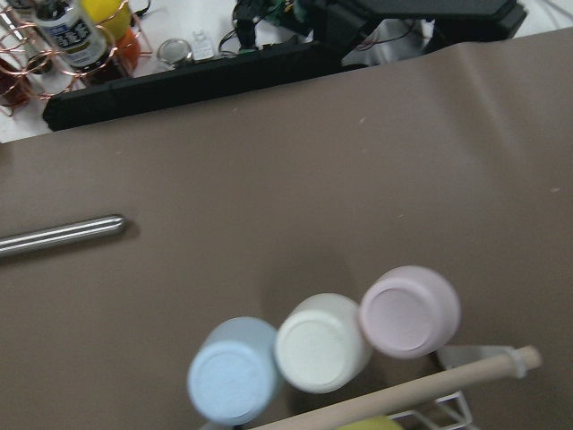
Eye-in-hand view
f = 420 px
Query: Of the two, the point at (269, 149) and the point at (440, 378), which one is farther back?
Result: the point at (269, 149)
Query: Please report the distance between the lens and the point at (329, 387). A rough figure will do.
Result: 0.28 meters
Query: Which is farther from the spot the photo was taken from, the point at (158, 15) or the point at (98, 117)?
Result: the point at (158, 15)
Query: Which of the point at (397, 30) and the point at (206, 256) is the camera farther from?
Result: the point at (397, 30)
Query: What's the straight distance from the point at (329, 387) over to the point at (158, 15)? A rough figure will do.
Result: 0.68 meters
